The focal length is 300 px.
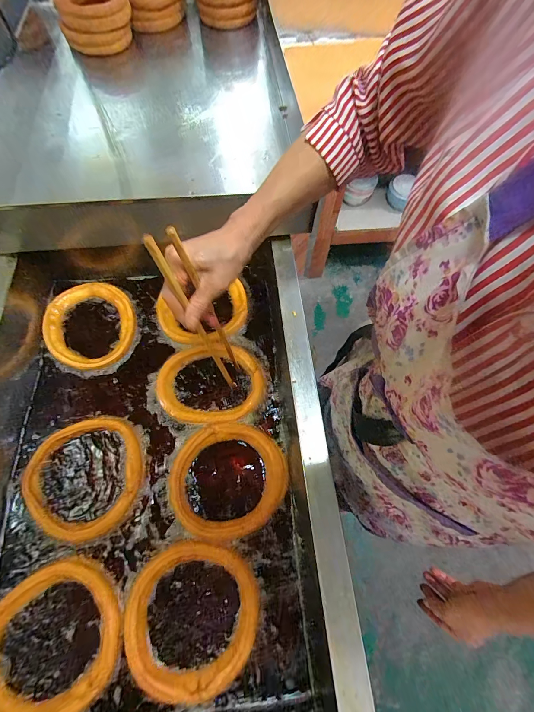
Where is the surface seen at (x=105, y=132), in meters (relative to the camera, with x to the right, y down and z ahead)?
(-0.570, -0.790, 1.075)

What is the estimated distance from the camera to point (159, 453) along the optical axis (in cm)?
54.9

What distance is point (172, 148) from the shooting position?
1.29m

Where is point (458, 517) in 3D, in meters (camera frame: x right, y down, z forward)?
(0.209, 0.176, 0.333)

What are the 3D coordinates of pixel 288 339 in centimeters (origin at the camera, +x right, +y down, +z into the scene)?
(3.7, -2.9, 53.1)

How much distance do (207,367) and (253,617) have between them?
412mm

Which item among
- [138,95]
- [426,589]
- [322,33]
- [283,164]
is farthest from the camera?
[322,33]

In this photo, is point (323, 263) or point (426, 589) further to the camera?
point (323, 263)

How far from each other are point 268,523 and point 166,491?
0.602ft

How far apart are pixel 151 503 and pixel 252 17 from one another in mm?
1402

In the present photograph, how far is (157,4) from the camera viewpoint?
3.119 ft

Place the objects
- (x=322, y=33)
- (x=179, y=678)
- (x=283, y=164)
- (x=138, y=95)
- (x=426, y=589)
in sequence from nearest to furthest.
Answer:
(x=283, y=164)
(x=179, y=678)
(x=426, y=589)
(x=138, y=95)
(x=322, y=33)

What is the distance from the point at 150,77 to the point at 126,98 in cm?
11.1

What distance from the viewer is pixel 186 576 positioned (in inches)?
18.56

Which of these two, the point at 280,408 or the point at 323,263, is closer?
the point at 280,408

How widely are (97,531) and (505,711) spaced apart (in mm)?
1470

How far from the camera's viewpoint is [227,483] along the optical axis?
0.53 m

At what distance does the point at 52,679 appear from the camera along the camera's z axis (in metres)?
0.43

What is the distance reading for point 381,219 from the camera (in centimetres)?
129.0

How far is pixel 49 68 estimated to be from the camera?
82.2 cm

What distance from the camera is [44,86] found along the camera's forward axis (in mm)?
819

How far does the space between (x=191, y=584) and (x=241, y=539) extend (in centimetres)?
9.6

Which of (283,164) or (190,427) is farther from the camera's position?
(190,427)
